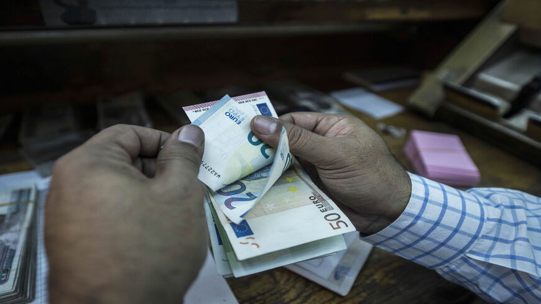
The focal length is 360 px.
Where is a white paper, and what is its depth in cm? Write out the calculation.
Pixel: (367, 102)
Edges: (331, 92), (401, 111)
Span in pixels = sqrt((401 - 331)^2 + (111 - 92)^2) = 73 px
Actual span: about 10.7 cm
Distance = focal length * actual span / span in pixels = 360 * 10.7 / 73 = 52.8 cm
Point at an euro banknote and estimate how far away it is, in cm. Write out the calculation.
Pixel: (285, 217)
Edges: (227, 234), (335, 205)
Span in pixels = sqrt((335 - 227)^2 + (234 - 205)^2) = 112 px
Actual span: about 7.3 cm
Distance = focal length * actual span / span in pixels = 360 * 7.3 / 112 = 23.5 cm
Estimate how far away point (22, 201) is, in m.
0.294
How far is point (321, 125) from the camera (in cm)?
28.5
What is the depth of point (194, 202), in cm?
18.5
